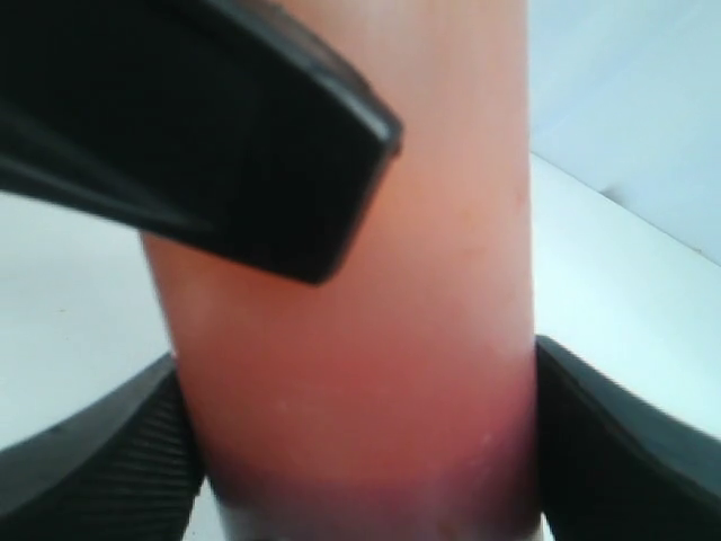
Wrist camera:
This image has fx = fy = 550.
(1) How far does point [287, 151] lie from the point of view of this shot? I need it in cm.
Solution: 6.2 cm
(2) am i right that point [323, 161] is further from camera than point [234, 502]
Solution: No
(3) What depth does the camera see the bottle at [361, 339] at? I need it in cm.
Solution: 7.7 cm
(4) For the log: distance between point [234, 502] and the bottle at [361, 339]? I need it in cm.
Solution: 4.1 cm
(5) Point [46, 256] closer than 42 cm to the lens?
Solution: No
